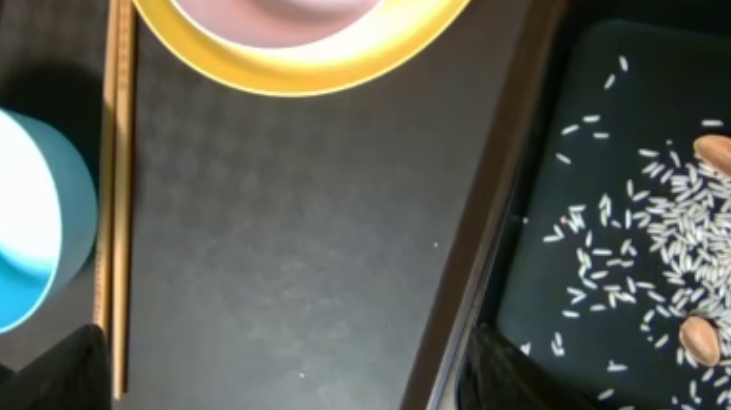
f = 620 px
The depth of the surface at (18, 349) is 347 mm.
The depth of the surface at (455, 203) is 281 mm.
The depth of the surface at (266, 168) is 297 mm.
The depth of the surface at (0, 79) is 323 mm.
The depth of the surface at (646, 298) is 272 mm.
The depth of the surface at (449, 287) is 287 mm.
